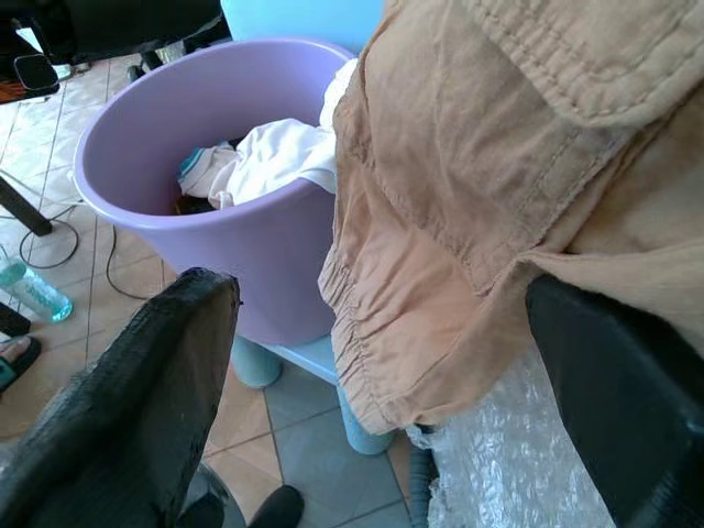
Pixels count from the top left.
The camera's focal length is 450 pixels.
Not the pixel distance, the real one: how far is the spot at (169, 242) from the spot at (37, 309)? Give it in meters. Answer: 0.864m
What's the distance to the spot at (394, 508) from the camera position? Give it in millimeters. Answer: 709mm
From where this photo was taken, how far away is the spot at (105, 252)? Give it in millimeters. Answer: 1179mm
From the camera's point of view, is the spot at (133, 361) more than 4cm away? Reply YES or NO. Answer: YES
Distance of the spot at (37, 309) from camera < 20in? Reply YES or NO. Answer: NO
